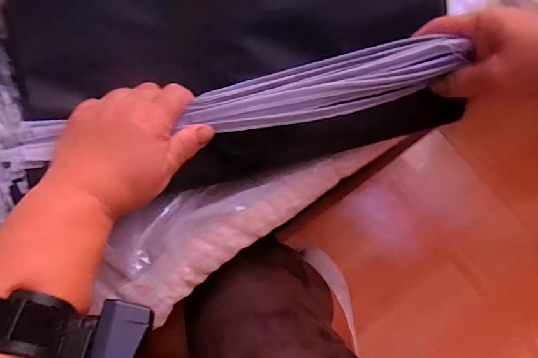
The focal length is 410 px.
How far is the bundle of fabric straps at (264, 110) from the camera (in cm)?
33.0
